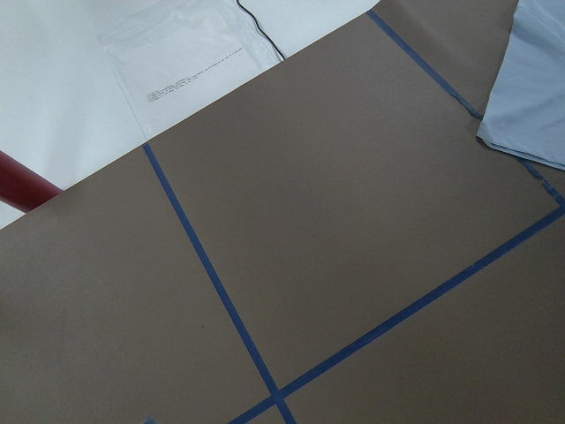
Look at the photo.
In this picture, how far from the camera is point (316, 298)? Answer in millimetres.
About 491 millimetres
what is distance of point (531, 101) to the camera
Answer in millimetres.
About 538 millimetres
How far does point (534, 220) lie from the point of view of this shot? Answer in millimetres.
About 483 millimetres
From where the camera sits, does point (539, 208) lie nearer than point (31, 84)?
Yes
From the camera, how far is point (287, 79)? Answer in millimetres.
About 615 millimetres
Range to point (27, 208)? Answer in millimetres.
About 638 millimetres
